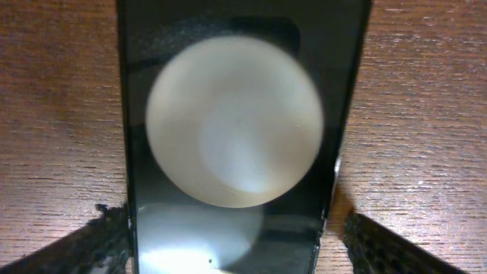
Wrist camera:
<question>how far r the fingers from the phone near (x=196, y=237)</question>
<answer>1.9 centimeters</answer>
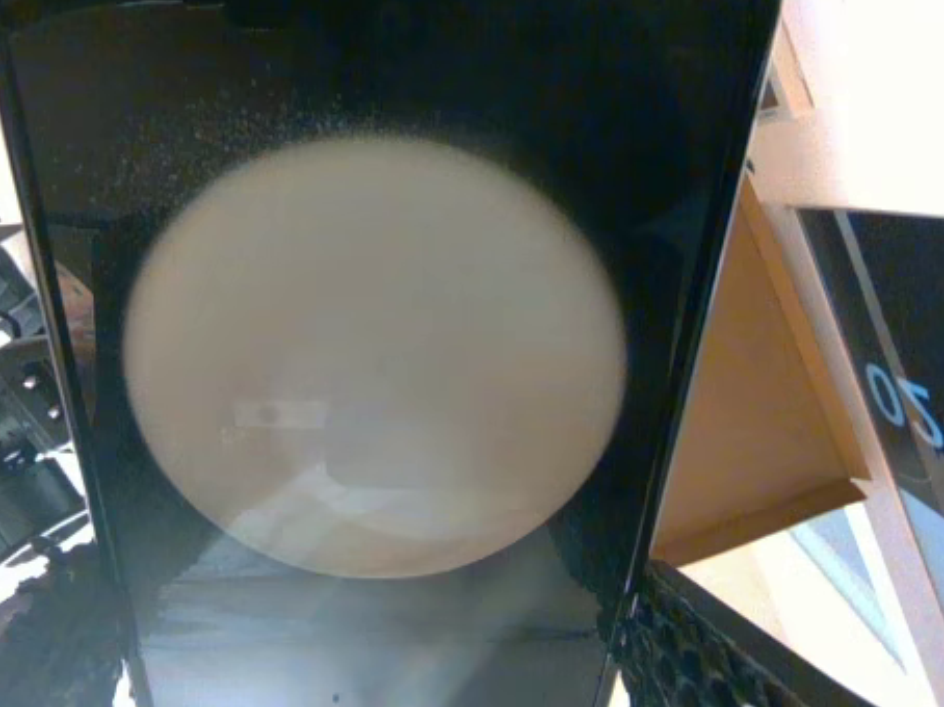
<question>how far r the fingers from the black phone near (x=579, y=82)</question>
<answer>7.0 centimeters</answer>
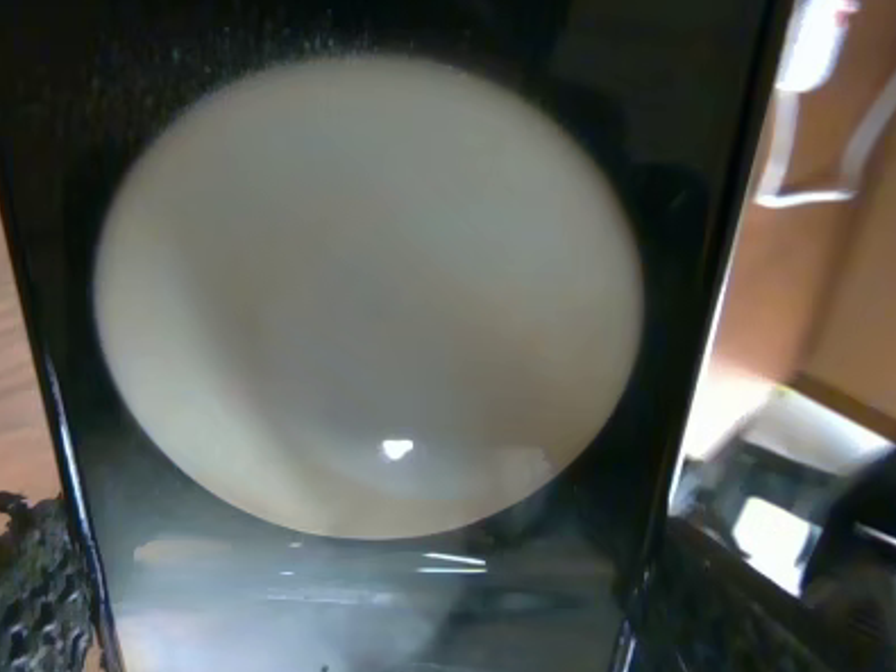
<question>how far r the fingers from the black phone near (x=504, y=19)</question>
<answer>6.6 centimeters</answer>
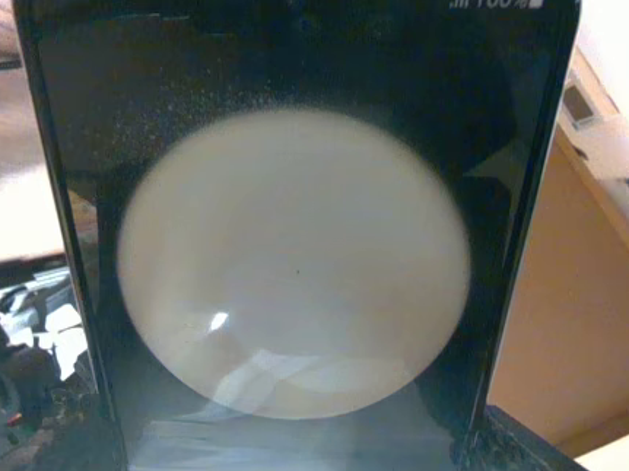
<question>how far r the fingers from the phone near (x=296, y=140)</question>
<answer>5.7 centimeters</answer>
